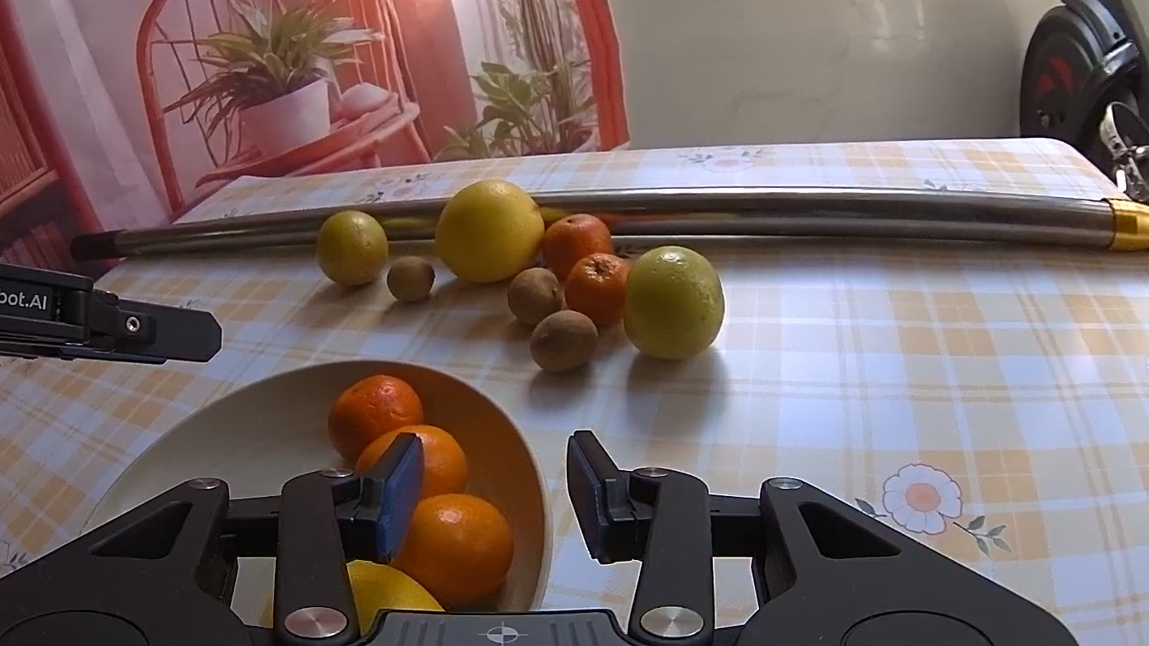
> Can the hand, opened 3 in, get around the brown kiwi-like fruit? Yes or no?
yes
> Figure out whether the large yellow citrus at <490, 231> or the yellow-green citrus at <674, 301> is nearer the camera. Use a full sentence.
Of the yellow-green citrus at <674, 301> and the large yellow citrus at <490, 231>, the one in front from the camera's view is the yellow-green citrus.
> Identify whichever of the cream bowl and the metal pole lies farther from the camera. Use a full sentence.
Comparing the cream bowl with the metal pole, the object at greater depth is the metal pole.
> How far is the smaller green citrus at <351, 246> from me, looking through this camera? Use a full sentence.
In camera coordinates, the smaller green citrus at <351, 246> has a depth of 14.3 in.
